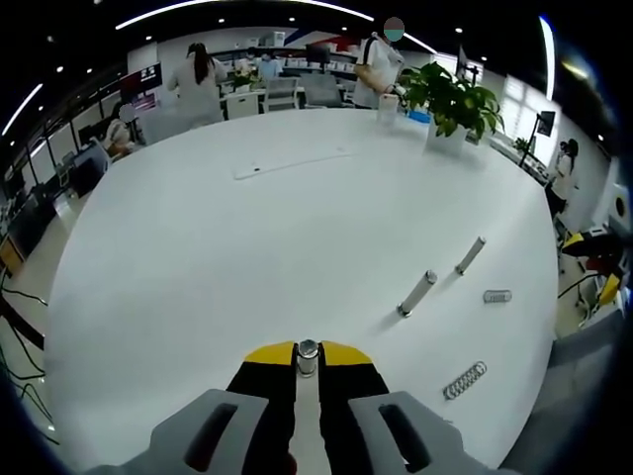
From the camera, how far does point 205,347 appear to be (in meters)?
0.151

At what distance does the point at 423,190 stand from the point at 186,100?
1.165 metres

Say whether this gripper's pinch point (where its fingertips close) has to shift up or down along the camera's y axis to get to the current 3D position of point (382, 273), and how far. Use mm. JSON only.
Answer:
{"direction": "up", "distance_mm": 29}

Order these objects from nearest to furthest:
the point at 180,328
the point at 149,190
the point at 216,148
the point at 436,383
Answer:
the point at 436,383 → the point at 180,328 → the point at 149,190 → the point at 216,148

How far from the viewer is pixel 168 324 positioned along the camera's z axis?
0.160 metres

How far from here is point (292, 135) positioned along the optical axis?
544 millimetres

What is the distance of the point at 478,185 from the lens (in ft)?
1.383

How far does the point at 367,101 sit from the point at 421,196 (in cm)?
128.4

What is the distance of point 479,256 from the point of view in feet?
0.779

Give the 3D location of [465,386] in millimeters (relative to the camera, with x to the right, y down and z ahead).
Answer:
(143, 130, 121)

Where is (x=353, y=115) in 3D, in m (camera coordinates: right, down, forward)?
(0.203, -0.632, 0.852)

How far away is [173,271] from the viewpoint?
205 mm

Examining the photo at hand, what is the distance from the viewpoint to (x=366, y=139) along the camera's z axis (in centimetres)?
55.4

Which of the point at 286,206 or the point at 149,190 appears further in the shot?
the point at 149,190

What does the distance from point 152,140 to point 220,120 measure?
1.330 feet

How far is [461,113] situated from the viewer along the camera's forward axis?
0.426 metres

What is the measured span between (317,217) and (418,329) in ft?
0.607

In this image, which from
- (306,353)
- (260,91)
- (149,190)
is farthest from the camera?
(260,91)

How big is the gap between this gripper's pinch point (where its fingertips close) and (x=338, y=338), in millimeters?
58

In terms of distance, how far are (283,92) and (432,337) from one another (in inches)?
120.04

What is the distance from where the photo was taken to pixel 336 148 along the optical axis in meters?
0.465

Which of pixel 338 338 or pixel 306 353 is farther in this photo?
pixel 338 338

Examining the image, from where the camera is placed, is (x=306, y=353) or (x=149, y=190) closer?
(x=306, y=353)

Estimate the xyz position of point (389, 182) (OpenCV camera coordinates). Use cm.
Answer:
(14.6, -11.9, 36.0)

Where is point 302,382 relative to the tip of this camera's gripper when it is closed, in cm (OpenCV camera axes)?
(-1.1, 4.8, 2.3)

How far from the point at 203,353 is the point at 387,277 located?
196 mm

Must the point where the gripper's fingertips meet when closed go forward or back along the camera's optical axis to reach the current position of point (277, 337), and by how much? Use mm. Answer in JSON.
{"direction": "forward", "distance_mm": 49}
